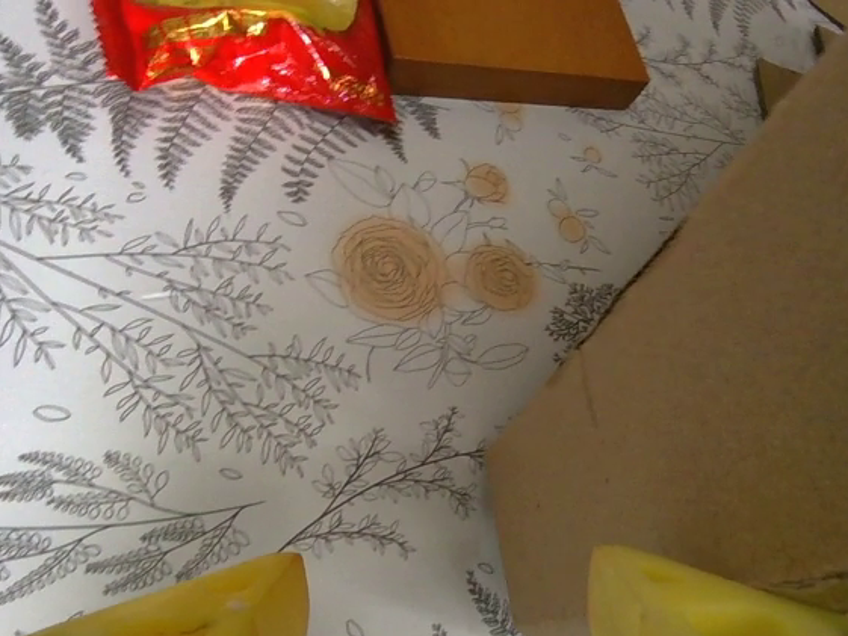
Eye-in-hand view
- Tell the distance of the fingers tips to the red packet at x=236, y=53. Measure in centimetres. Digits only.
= 17.5
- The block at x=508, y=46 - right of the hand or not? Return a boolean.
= true
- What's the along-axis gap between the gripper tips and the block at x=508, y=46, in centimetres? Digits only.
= 19.2
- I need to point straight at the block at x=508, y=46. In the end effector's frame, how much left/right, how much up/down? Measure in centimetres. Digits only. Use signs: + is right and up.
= [2.5, 8.4]
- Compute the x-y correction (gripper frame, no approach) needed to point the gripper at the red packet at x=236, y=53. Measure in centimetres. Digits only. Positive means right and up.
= [-6.6, 7.9]
